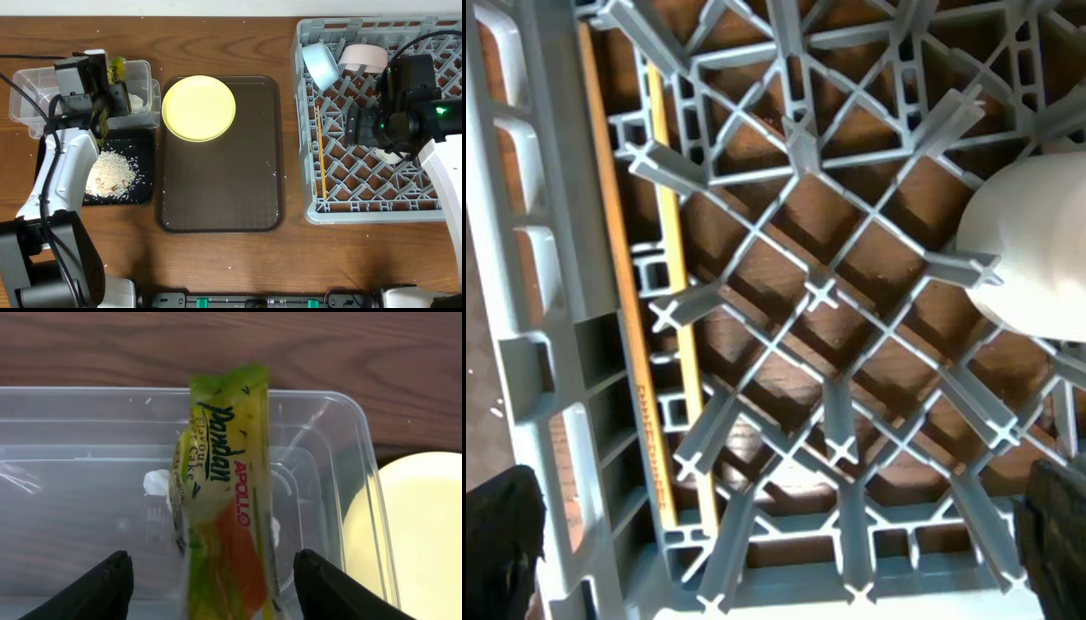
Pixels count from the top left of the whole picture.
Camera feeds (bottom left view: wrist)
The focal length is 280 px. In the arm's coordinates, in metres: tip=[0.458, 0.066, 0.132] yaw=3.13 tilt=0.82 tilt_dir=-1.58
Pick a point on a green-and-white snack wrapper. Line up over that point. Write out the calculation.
Green-and-white snack wrapper: pixel (222, 483)
Going straight down, the gripper lands at: (209, 566)
Gap right in the image ≈ 0.006 m
Gap up in the image ≈ 0.035 m
Image right, in the arm's axes = (cos(yaw), sin(yaw)) = (cos(3.13), sin(3.13)) = (-1.000, 0.012)
Image up, in the arm's axes = (-sin(yaw), cos(yaw)) = (-0.012, -1.000)
Move = gap right * image right + gap up * image up = 0.006 * (-1.000, 0.012) + 0.035 * (-0.012, -1.000) = (-0.006, -0.035) m
Target = tip + move = (0.458, 0.066) + (-0.006, -0.035) = (0.452, 0.031) m
Distance to move = sqrt((-0.006)^2 + (-0.035)^2) = 0.036 m
Already lined up (within 0.02 m)? 0.036 >= 0.02, so no
